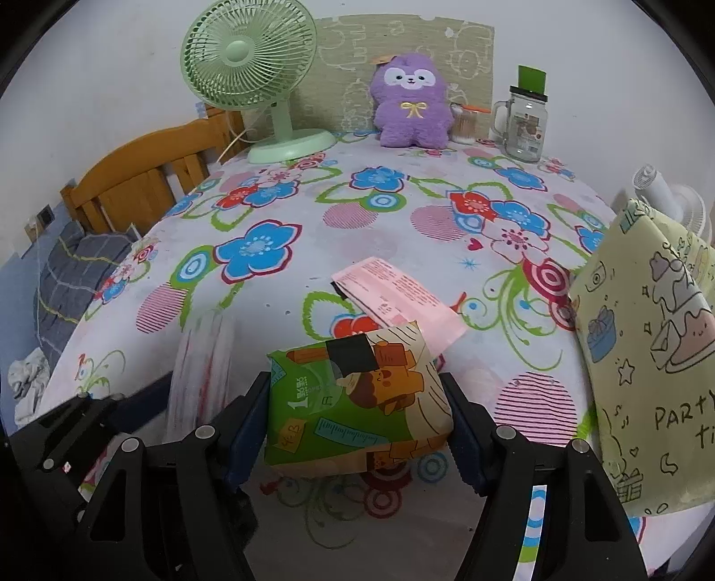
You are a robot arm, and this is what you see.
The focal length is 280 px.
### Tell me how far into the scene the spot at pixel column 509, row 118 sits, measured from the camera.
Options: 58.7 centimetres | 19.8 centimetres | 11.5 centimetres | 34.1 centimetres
34.1 centimetres

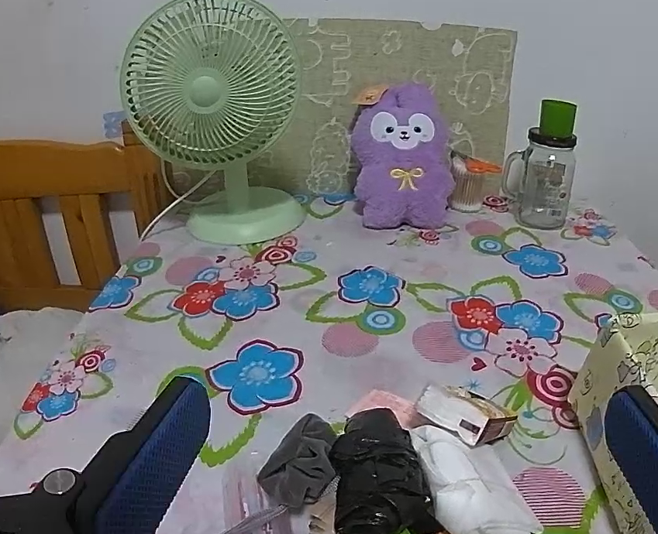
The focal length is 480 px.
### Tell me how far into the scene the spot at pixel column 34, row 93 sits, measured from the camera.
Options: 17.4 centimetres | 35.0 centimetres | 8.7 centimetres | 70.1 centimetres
70.1 centimetres

